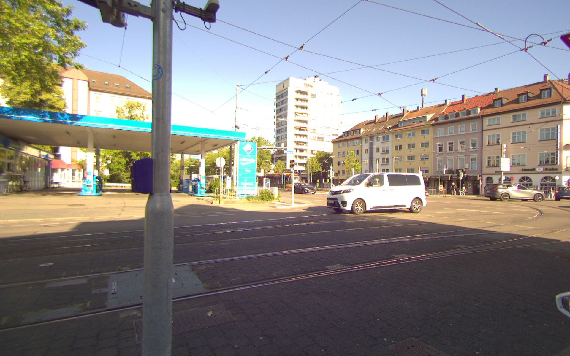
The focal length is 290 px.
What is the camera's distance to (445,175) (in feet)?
194

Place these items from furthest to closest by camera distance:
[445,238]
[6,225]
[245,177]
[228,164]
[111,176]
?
[111,176] > [228,164] > [245,177] > [6,225] > [445,238]

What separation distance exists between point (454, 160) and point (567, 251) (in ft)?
197

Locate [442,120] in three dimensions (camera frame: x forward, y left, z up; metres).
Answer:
(61.09, -32.41, 12.05)

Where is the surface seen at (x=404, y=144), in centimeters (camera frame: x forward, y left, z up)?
(6936, -2781, 811)

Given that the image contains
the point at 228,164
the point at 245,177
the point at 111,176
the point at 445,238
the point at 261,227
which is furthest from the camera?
the point at 111,176

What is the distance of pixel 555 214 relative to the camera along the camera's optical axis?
13.3 m

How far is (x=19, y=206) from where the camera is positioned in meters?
13.7

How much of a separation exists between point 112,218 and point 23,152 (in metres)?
24.3

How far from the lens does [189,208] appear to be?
14724mm

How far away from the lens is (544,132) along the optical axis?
49.3 metres

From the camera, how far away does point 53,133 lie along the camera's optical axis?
23500 mm

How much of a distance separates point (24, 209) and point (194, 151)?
25.0 meters

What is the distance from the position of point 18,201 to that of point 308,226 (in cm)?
1535

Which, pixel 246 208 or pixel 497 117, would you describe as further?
pixel 497 117

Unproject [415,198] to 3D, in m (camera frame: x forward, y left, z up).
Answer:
(14.09, -6.19, -0.85)

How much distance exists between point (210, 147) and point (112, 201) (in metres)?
15.8

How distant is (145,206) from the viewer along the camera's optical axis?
48.2 feet

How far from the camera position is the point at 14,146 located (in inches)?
925

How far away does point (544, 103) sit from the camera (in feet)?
153

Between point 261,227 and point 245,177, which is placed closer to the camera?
point 261,227

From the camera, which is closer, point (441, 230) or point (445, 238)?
point (445, 238)

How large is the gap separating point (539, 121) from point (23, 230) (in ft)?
206
